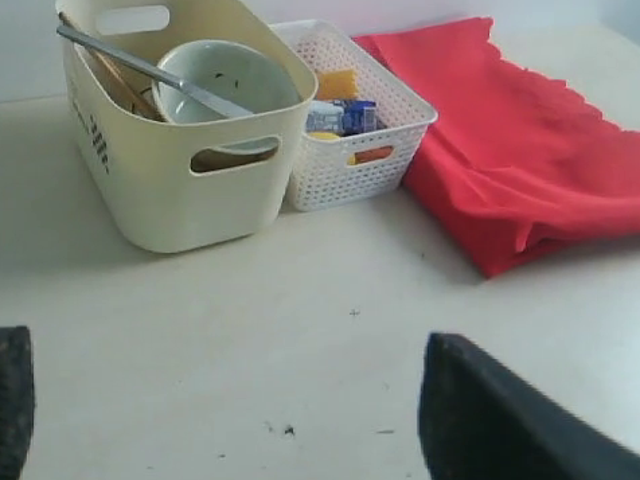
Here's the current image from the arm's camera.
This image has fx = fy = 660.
Tell me the distance from the camera to the bin at (157, 183). Report lengths in mm.
Looking through the camera, the bin at (157, 183) is about 502 millimetres away.
Please report the left/right offset of the bin at (157, 183) from the gripper. Report lengths in mm.
The side-to-side move that centers the gripper on the bin at (157, 183) is 55 millimetres to the left.
